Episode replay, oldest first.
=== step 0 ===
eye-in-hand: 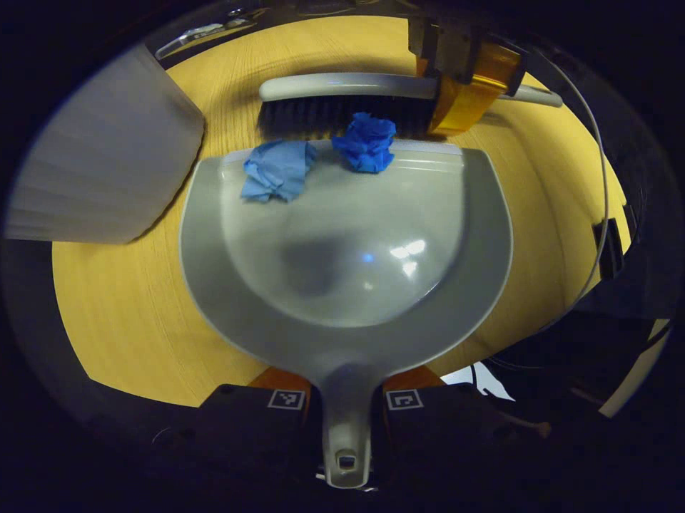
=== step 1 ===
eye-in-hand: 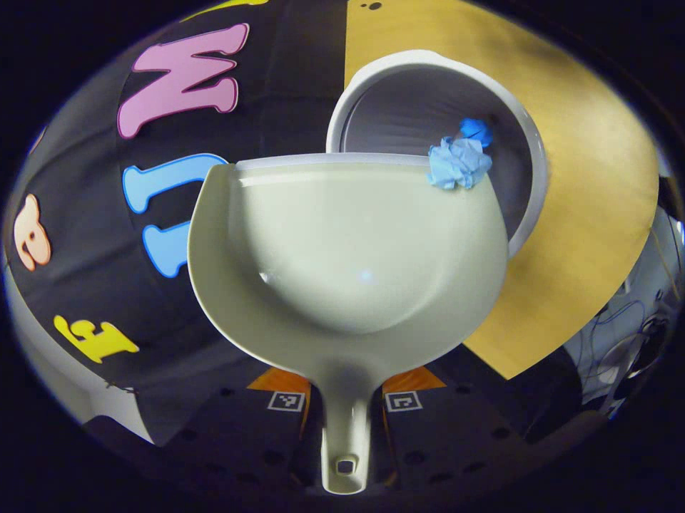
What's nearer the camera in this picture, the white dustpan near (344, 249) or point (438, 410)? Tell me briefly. Point (438, 410), by the look of it.
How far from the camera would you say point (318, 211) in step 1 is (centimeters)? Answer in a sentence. I'd estimate 13.7 centimeters.
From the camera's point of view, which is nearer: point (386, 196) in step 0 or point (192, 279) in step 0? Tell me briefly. Point (192, 279) in step 0, I think.
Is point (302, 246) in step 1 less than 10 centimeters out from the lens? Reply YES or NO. NO.
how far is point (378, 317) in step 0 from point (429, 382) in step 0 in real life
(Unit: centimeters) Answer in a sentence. My estimate is 5.8 centimeters.
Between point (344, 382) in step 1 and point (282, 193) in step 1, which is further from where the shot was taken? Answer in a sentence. I'd go with point (282, 193) in step 1.
